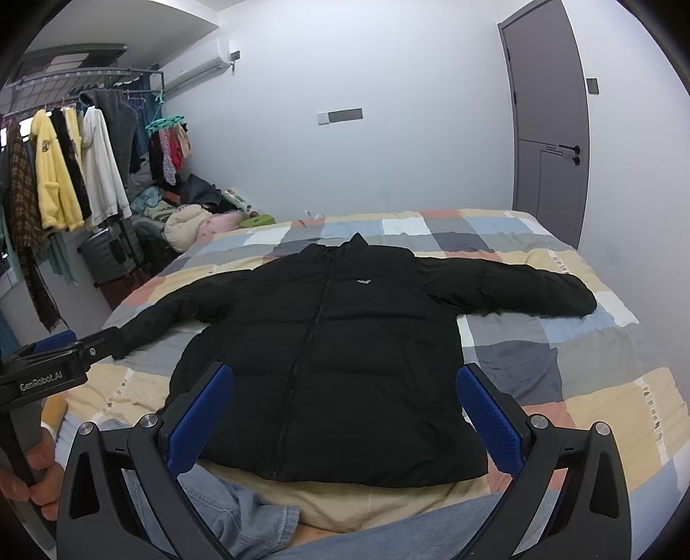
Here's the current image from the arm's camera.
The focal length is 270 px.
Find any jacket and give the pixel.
(345,345)

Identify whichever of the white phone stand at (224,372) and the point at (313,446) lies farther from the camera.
I don't see a white phone stand.

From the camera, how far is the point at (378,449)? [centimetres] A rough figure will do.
From the viewpoint of this photo, the point at (378,449) is 29 centimetres away.

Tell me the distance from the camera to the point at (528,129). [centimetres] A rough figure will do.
The z-distance from the camera to the point at (528,129) is 133 centimetres.

